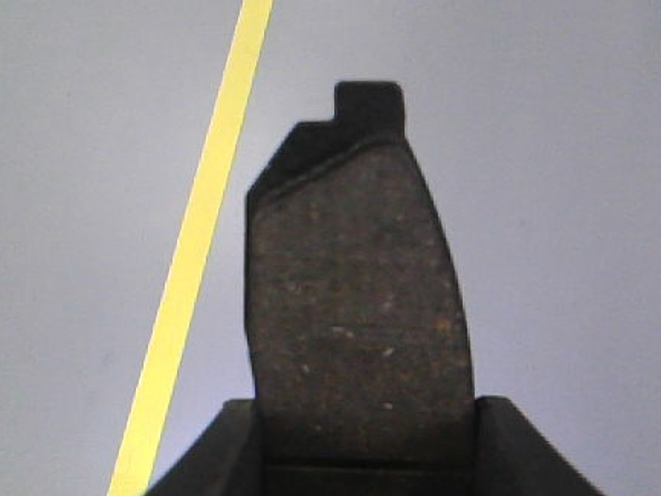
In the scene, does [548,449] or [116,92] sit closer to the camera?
[548,449]

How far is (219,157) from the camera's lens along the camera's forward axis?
1.27 metres

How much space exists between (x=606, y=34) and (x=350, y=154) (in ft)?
4.08

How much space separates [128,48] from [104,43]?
0.159 ft

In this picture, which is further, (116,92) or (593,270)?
(116,92)

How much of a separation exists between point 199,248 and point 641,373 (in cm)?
68.6

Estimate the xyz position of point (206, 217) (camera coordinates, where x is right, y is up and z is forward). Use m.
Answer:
(-0.198, 0.049, 1.233)

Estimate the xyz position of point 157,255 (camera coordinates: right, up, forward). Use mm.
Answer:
(-274, -12, 1227)

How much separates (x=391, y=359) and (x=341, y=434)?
0.046ft

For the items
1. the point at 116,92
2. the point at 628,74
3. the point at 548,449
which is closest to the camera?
the point at 548,449

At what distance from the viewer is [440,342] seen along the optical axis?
112 mm

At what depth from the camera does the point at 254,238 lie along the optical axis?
11.5 centimetres

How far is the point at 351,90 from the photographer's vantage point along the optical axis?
0.12 metres

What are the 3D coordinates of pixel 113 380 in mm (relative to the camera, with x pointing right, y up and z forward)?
(-326, -201, 1163)

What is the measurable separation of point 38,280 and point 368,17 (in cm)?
70.2

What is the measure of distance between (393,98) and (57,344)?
1182 mm

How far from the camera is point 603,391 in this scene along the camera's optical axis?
103.5 cm

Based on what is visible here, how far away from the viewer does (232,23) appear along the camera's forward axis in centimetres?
136.7

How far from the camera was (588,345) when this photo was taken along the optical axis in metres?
1.06

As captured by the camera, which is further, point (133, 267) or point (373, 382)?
point (133, 267)

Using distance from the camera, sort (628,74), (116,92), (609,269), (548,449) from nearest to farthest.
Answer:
(548,449), (609,269), (628,74), (116,92)

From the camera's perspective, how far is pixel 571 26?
1.25m

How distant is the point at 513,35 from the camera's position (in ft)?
4.13
